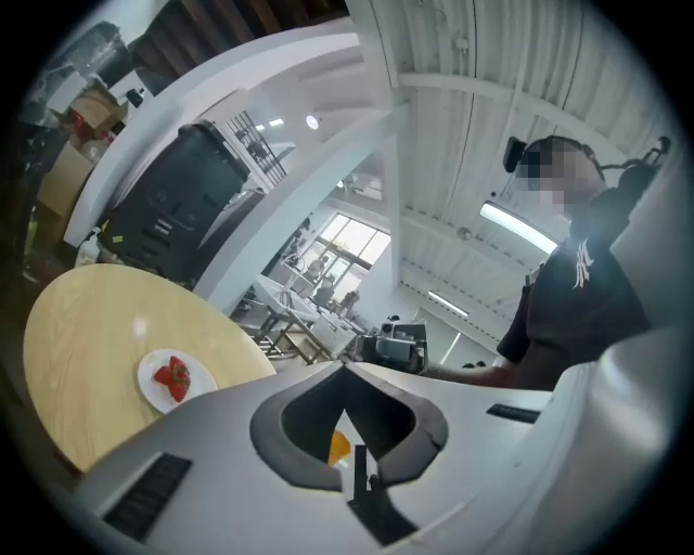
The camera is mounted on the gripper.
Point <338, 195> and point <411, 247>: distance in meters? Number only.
3.93

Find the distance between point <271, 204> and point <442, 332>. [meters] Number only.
5.11

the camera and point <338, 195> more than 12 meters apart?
no

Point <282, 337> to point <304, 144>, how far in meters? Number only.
6.70

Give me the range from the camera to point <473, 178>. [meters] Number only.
1.31

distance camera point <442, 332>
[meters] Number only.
4.25

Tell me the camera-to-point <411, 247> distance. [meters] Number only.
3.24

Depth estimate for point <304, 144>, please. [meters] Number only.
4.91

